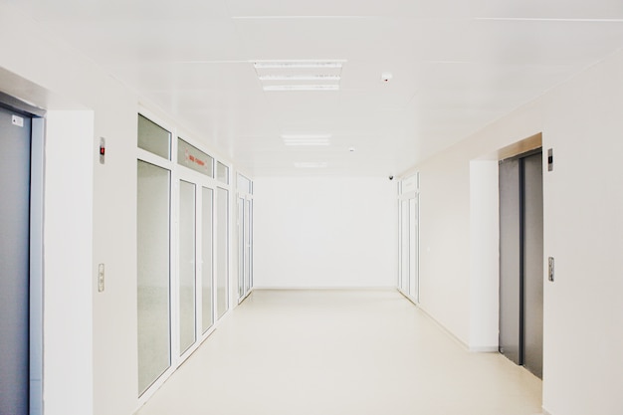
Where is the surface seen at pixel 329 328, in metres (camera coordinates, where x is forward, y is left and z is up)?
(7.00, -0.31, -2.05)

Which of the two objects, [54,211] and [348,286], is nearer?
[54,211]

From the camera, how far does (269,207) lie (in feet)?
37.5

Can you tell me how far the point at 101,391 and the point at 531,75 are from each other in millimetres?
4106

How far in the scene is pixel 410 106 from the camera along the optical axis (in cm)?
425

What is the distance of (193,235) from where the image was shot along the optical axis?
19.0 ft

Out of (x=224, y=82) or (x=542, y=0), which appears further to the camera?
(x=224, y=82)

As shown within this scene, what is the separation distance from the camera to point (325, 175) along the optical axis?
11.0 metres

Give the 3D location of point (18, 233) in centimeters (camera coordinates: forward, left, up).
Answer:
(272, 193, -17)

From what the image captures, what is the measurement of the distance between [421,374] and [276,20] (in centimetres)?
416

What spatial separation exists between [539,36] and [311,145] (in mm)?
4322

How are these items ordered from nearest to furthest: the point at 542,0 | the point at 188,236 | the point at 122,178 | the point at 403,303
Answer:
the point at 542,0
the point at 122,178
the point at 188,236
the point at 403,303

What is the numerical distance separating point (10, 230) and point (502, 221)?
5410mm

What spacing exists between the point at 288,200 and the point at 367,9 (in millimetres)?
9268

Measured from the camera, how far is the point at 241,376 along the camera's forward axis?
4.78 metres

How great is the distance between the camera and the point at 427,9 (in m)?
2.25

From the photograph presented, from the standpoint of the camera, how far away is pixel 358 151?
720cm

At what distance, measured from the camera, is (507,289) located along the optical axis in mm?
5461

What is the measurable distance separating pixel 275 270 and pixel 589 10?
9891 millimetres

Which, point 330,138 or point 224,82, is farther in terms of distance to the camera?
point 330,138

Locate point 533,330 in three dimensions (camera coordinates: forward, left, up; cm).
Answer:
(485, -261, -145)

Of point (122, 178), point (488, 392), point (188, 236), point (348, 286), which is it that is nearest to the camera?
point (122, 178)

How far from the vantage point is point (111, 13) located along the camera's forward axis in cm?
229
